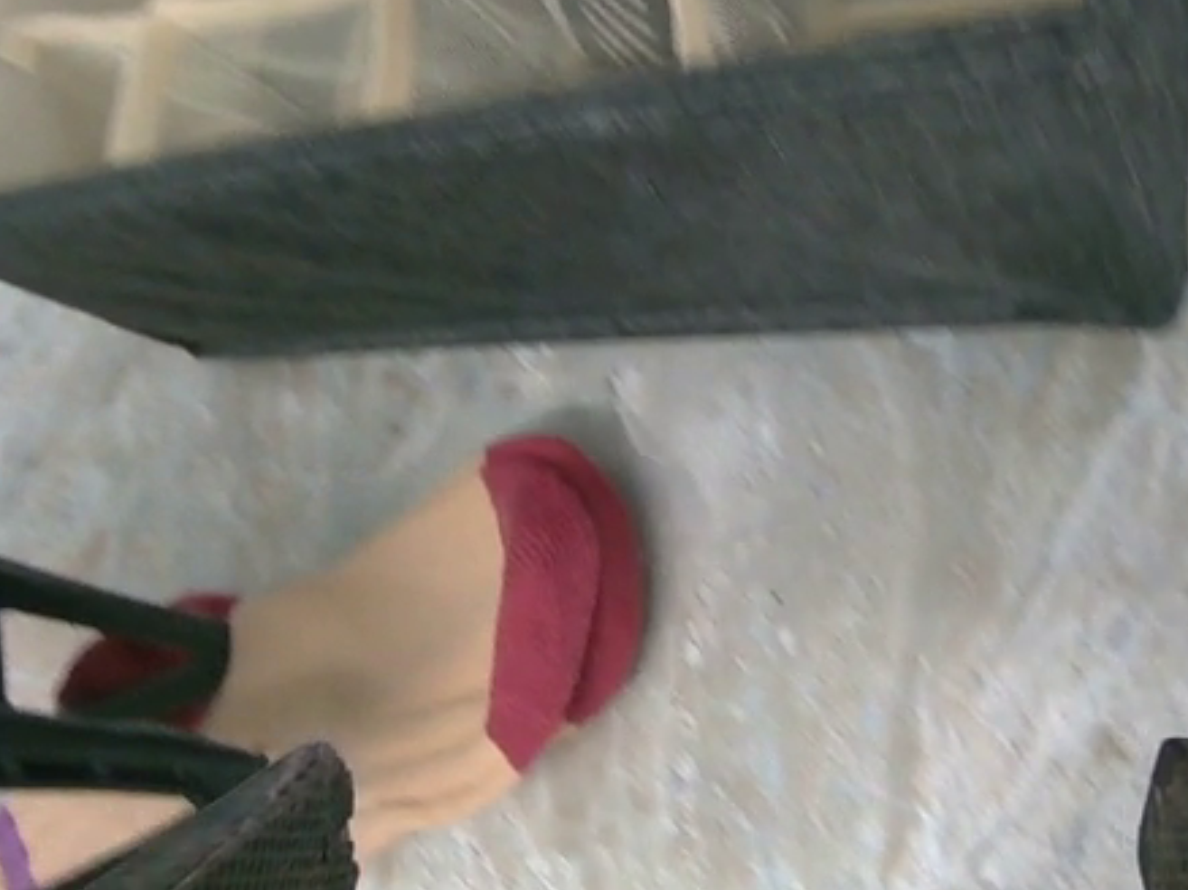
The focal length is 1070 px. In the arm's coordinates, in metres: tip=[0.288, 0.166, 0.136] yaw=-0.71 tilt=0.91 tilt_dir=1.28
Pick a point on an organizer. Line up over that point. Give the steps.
Organizer: at (850, 61)
Going straight down, the gripper lands at: (1051, 800)
Offset right in the image ≈ 0.006 m, ignoring height (the point only appears left of the landing spot because of the viewpoint)
Offset up in the image ≈ 0.095 m
Image right, in the arm's axes = (cos(yaw), sin(yaw)) = (cos(-0.71), sin(-0.71)) = (0.758, -0.652)
Image up, in the arm's axes = (-sin(yaw), cos(yaw)) = (0.652, 0.758)
Move = offset right × image right + offset up × image up = 0.006 × (0.758, -0.652) + 0.095 × (0.652, 0.758) = (0.066, 0.068) m
Target = tip + move = (0.288, 0.166) + (0.066, 0.068) = (0.354, 0.234) m
Length of the move = √(0.066² + 0.068²) = 0.095 m
Already lined up (within 0.02 m)? 0.095 ≥ 0.02, so no
